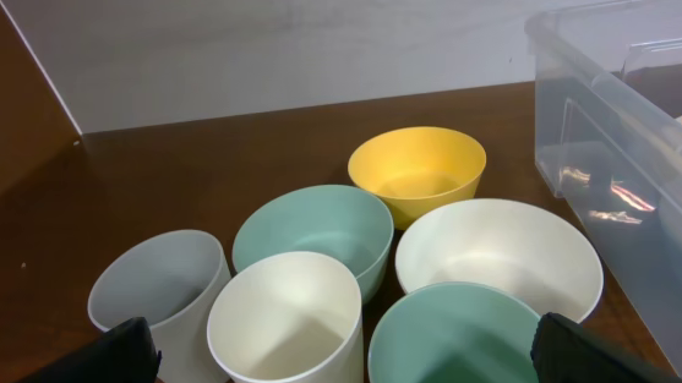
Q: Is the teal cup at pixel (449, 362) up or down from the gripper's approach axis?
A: Down.
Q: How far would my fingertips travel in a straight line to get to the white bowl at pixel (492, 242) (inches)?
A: About 8.9 in.
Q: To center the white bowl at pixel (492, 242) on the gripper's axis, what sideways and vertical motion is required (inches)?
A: Right 4.2 in / down 3.5 in.
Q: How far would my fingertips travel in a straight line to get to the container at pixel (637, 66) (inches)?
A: About 15.7 in.
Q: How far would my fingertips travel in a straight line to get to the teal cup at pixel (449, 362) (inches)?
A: About 5.5 in.
